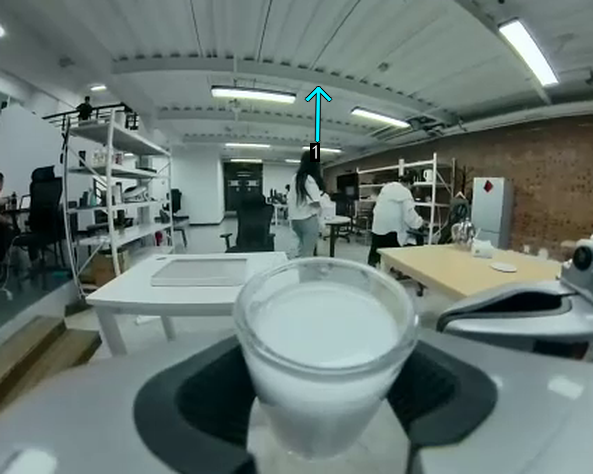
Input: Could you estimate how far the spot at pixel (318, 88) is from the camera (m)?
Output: Roughly 2.70m.
